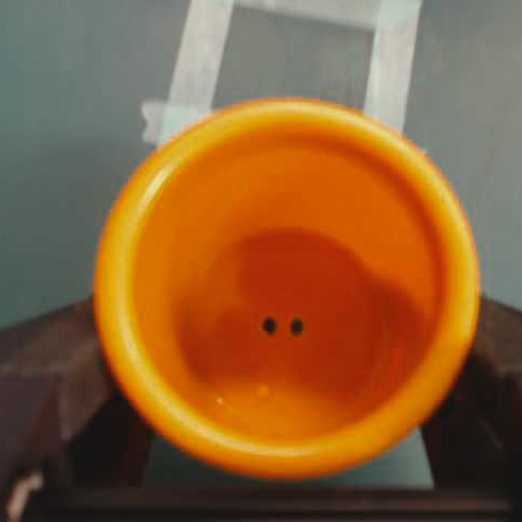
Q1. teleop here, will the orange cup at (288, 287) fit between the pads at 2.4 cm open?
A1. No

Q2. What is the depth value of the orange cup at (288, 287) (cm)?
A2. 15.4

